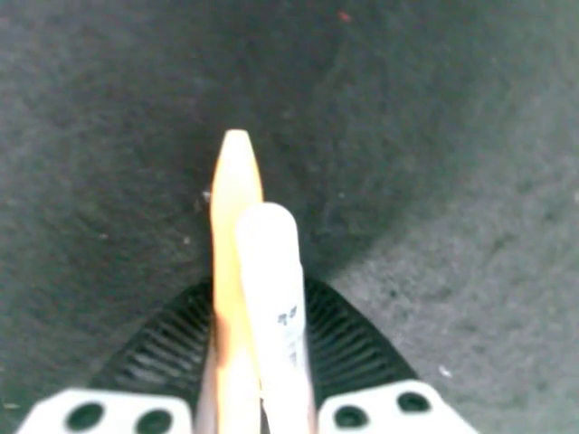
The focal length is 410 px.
greater camera distance (the orange pencil near column 232, row 226, the point at column 449, row 325): the point at column 449, row 325
depth of the point at column 203, row 395: 8.3 cm
depth to the point at column 473, row 45: 9.7 cm
Distance (the orange pencil near column 232, row 226, the point at column 240, row 155): 1.9 cm
farther from camera (the point at column 22, row 138 vs the point at column 394, row 341): the point at column 394, row 341
measured depth of the point at column 36, row 297: 12.8 cm
distance from the point at column 22, row 138 to the point at column 36, row 297: 5.2 cm
the point at column 240, row 155 depth value: 10.5 cm
